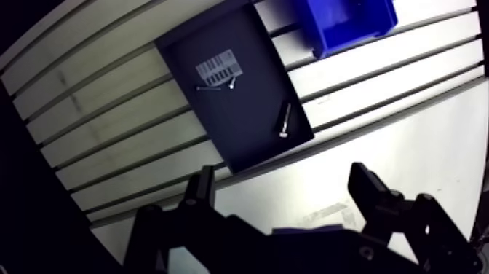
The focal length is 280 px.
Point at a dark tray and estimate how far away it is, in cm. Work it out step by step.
Pixel: (247, 146)
Edges: (192, 109), (282, 62)
Apparent span = √((282 - 192)² + (109 - 62)²) = 102 px
True span ≈ 13.0 cm
Depth = focal length · true span / apparent span = 280 · 13.0 / 102 = 35.7 cm
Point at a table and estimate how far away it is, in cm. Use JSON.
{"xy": [378, 95], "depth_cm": 37.1}
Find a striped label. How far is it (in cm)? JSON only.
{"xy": [217, 68], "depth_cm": 35.0}
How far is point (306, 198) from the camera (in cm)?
43.2
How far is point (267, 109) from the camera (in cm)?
37.5
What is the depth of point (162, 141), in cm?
40.0
